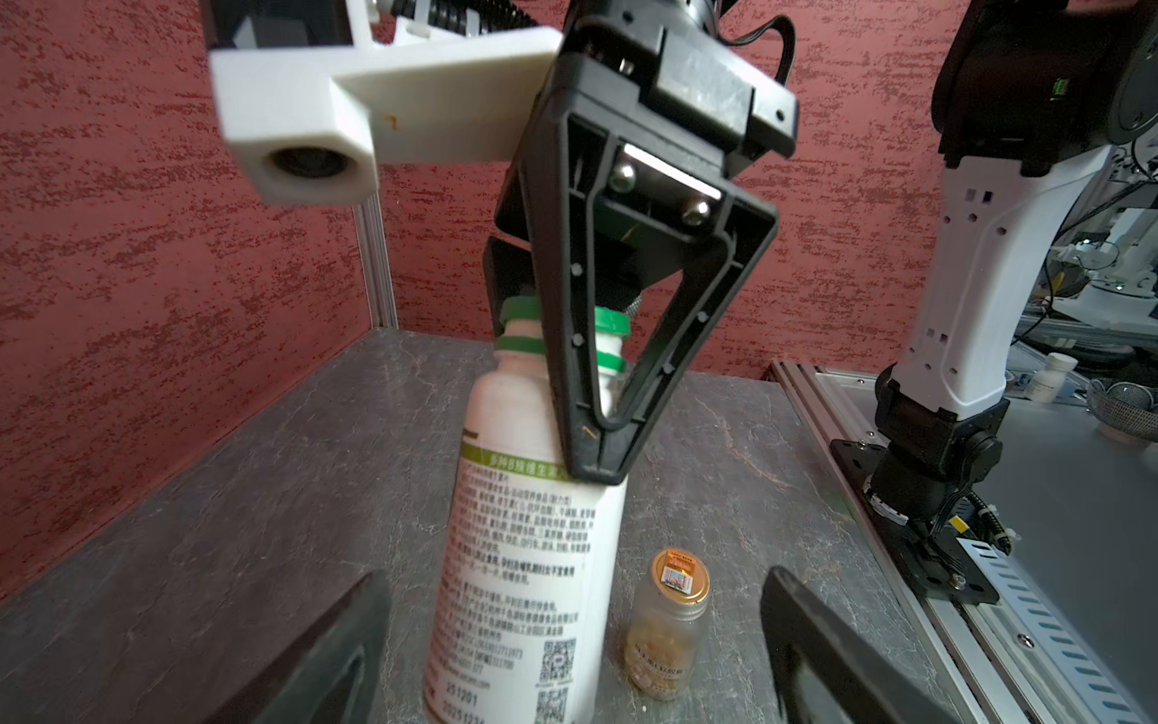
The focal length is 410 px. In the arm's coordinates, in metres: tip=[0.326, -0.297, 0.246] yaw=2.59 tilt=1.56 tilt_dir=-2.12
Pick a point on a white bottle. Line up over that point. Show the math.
White bottle: at (532, 529)
Where the gripper would land: (569, 627)
Error right in the image ~ -0.009 m
Error up in the image ~ 0.009 m
Image right, in the arm's axes = (cos(yaw), sin(yaw)) = (cos(2.59), sin(2.59)) = (-0.852, 0.524)
Image up, in the arm's axes = (-sin(yaw), cos(yaw)) = (-0.524, -0.852)
Move = error right * image right + error up * image up = -0.009 * (-0.852, 0.524) + 0.009 * (-0.524, -0.852) = (0.003, -0.012) m
Goal = tip + move = (0.326, -0.297) + (0.003, -0.012) = (0.329, -0.309) m
Distance to move = sqrt(0.003**2 + (-0.012)**2) = 0.012 m
Already lined up (within 0.02 m)? 0.012 < 0.02, so yes
